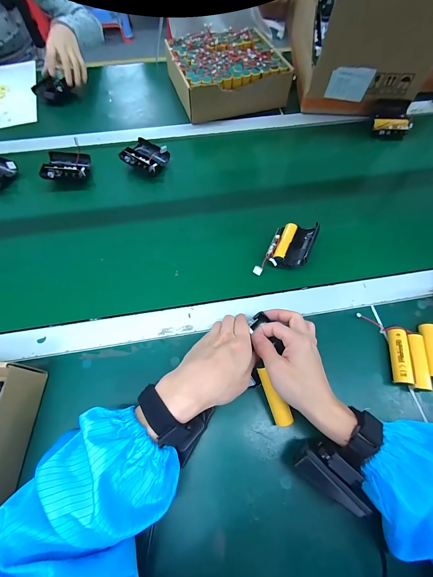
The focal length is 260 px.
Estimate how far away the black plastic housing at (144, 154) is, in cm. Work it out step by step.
Opposite edges: (126, 147), (165, 168)
True span ≈ 8.8 cm
Apparent span = √((165 − 126)² + (168 − 147)²) = 44 px
Distance = focal length × true span ÷ apparent span = 260 × 8.8 ÷ 44 = 52.0 cm
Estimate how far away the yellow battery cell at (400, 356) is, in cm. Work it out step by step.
Opposite edges: (396, 327), (404, 384)
True span ≈ 7.7 cm
Apparent span = √((404 − 396)² + (384 − 327)²) = 58 px
Distance = focal length × true span ÷ apparent span = 260 × 7.7 ÷ 58 = 34.5 cm
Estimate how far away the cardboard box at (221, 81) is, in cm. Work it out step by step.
Opposite edges: (168, 74), (293, 74)
True span ≈ 29.7 cm
Apparent span = 293 − 168 = 125 px
Distance = focal length × true span ÷ apparent span = 260 × 29.7 ÷ 125 = 61.8 cm
